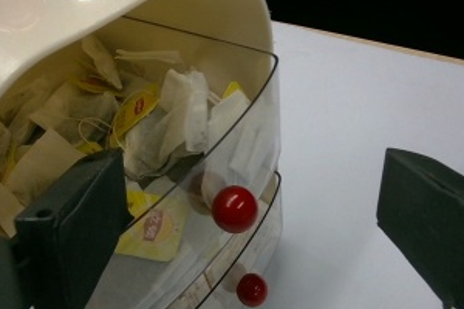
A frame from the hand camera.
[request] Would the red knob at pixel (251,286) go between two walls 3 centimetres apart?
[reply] yep
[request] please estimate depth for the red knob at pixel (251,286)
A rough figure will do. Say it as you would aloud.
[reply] nineteen centimetres
